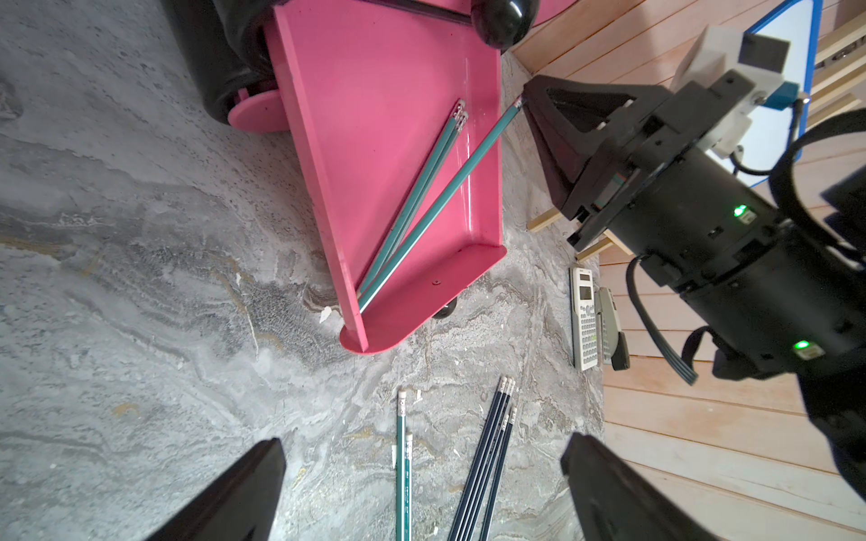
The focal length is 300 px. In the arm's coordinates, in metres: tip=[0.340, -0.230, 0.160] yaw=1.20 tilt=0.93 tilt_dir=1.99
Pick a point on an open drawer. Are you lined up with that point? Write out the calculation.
Open drawer: at (375, 93)
Spot straight below the gripper: (272, 382)
Offset right in the image: about 0.025 m
Offset up in the image: about 0.167 m
Image right, in the arm's axes = (cos(yaw), sin(yaw)) = (cos(1.20), sin(1.20)) = (0.362, 0.932)
Image up, in the arm's axes = (-sin(yaw), cos(yaw)) = (-0.932, 0.362)
Move = offset right * image right + offset up * image up = 0.025 * (0.362, 0.932) + 0.167 * (-0.932, 0.362) = (-0.147, 0.084) m
Target = tip + move = (0.340, -0.230) + (-0.147, 0.084) = (0.193, -0.146) m
Distance to move = sqrt((-0.147)^2 + 0.084^2) = 0.169 m
Lined up (within 0.02 m)? 0.169 >= 0.02, so no
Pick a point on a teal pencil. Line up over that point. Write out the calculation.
Teal pencil: at (440, 201)
Spot straight below the gripper: (272, 382)
Offset right in the image: about 0.073 m
Offset up in the image: about 0.113 m
Image right, in the arm's axes = (cos(yaw), sin(yaw)) = (cos(1.20), sin(1.20)) = (0.362, 0.932)
Image up, in the arm's axes = (-sin(yaw), cos(yaw)) = (-0.932, 0.362)
Move = offset right * image right + offset up * image up = 0.073 * (0.362, 0.932) + 0.113 * (-0.932, 0.362) = (-0.079, 0.109) m
Target = tip + move = (0.340, -0.230) + (-0.079, 0.109) = (0.261, -0.121) m
Distance to move = sqrt((-0.079)^2 + 0.109^2) = 0.135 m
Lined up before the move (within 0.02 m)? 0.135 >= 0.02, so no
